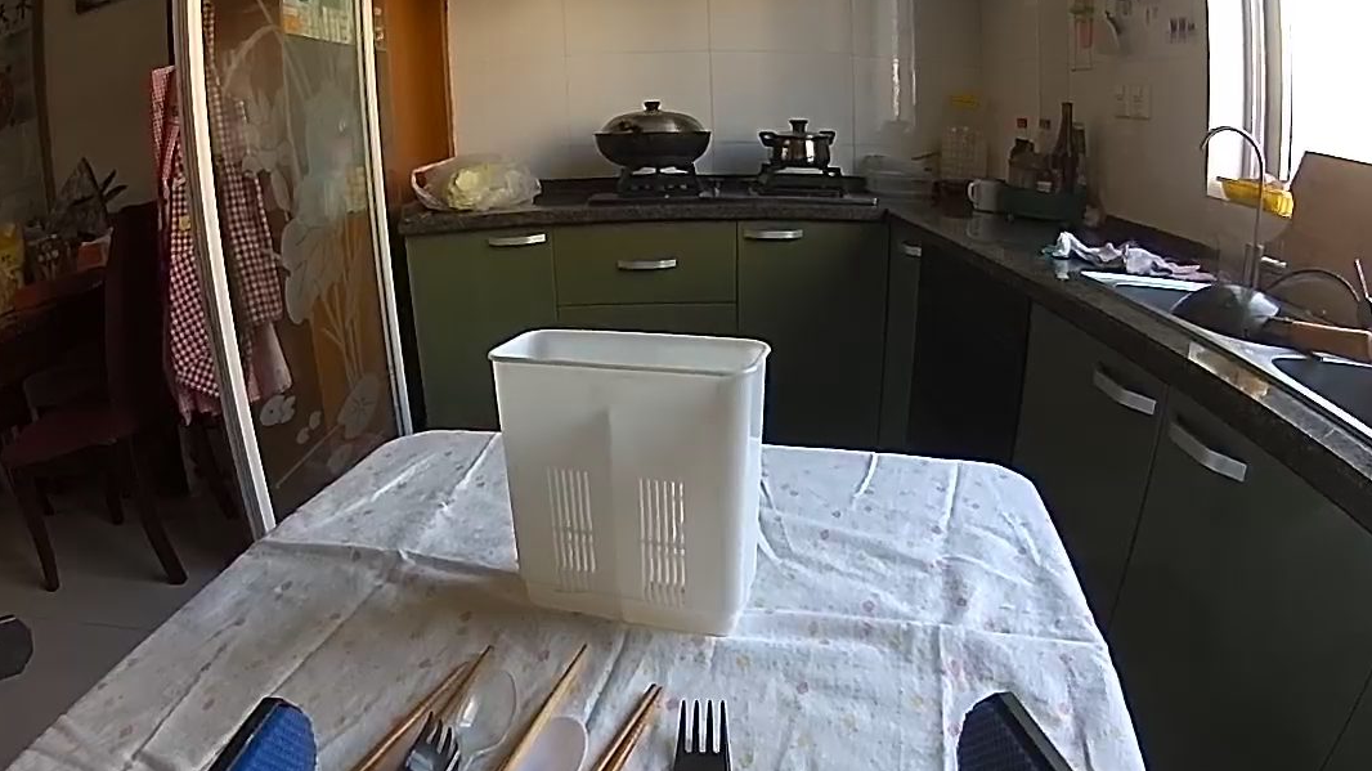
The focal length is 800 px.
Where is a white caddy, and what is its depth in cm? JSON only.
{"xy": [633, 480], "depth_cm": 41.6}
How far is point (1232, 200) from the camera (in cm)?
114.9
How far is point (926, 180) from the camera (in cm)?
223.3
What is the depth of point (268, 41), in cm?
124.6
